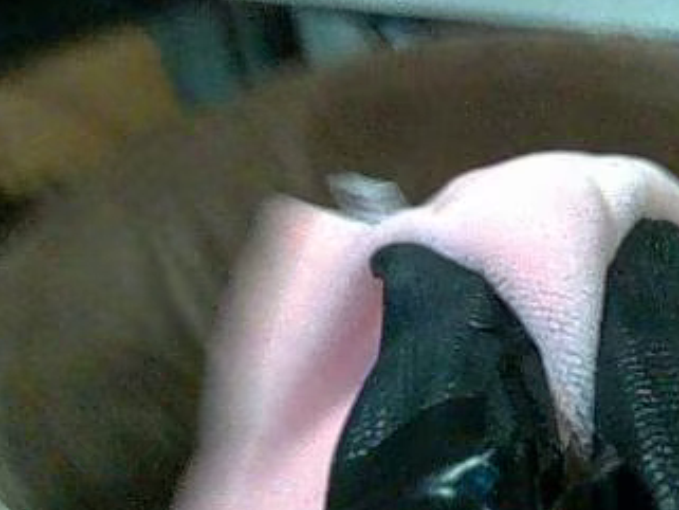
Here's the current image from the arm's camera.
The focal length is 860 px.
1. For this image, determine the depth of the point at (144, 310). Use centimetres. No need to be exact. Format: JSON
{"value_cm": 75}
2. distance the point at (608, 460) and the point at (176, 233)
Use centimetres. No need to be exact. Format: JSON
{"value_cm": 71}
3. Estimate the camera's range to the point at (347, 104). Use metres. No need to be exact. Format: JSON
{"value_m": 0.76}
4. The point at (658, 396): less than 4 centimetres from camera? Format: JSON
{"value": false}
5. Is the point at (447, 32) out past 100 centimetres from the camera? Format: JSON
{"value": false}
